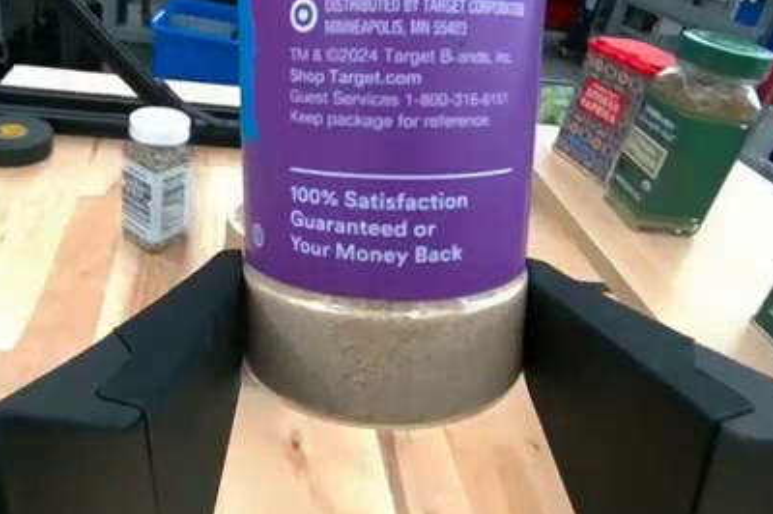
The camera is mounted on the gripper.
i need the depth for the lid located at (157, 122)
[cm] 47.4
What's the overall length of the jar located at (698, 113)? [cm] 11.2
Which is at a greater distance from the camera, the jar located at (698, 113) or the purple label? jar
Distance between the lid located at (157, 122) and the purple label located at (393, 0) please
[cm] 41.8
